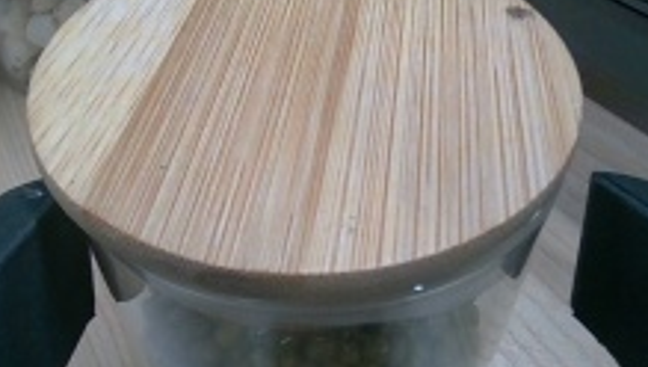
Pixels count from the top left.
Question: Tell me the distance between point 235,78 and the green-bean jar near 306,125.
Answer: 1.3 cm

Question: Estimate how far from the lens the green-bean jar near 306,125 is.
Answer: 7.4 cm

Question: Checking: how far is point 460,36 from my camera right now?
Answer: 8.7 cm

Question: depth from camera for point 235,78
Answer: 8.1 cm

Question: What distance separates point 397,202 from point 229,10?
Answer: 4.3 cm

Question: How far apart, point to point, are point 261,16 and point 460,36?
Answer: 2.8 cm

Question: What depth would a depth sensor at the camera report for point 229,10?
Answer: 9.2 cm

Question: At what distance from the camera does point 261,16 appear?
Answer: 9.1 cm

